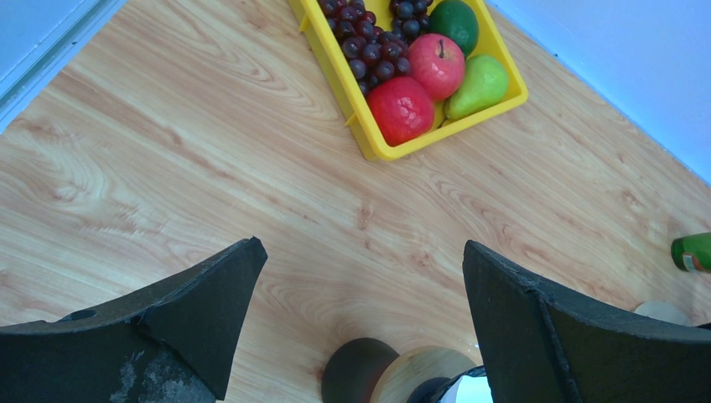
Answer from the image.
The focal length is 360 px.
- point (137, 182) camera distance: 33.4 centimeters
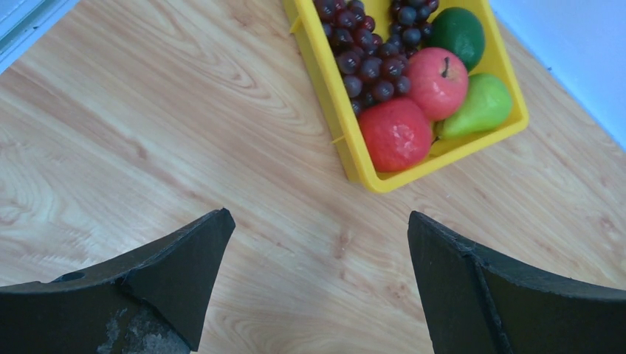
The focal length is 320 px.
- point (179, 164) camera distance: 28.7 centimeters
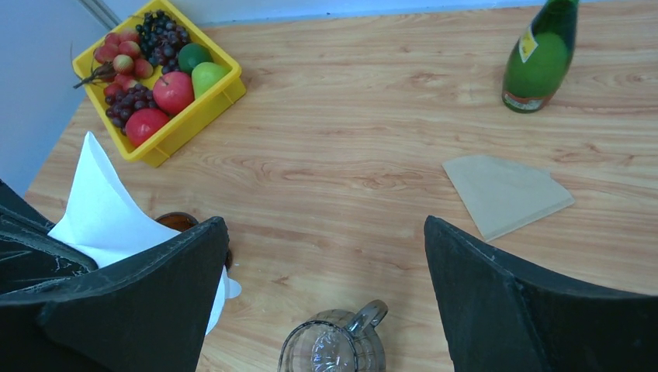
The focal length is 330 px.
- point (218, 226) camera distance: 13.8 centimeters
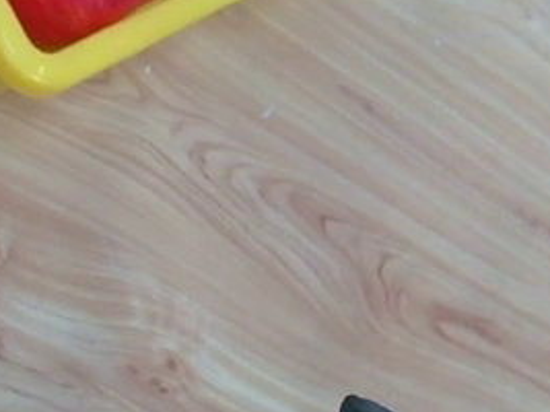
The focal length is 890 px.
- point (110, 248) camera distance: 36.3 centimeters
